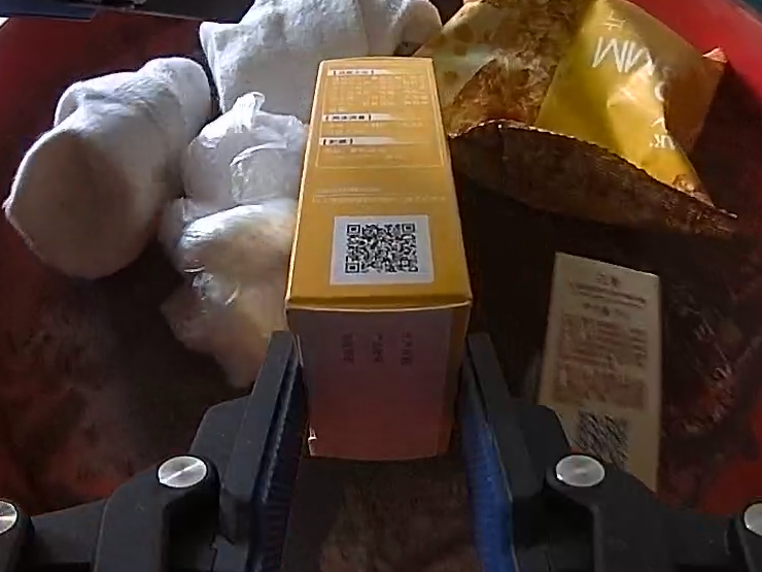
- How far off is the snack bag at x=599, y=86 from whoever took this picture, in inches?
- 7 in
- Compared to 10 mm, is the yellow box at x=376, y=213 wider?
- Yes
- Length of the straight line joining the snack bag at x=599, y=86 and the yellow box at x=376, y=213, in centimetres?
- 10 cm
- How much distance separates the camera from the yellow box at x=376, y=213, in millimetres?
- 113 mm
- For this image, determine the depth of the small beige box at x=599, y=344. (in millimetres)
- 135 mm
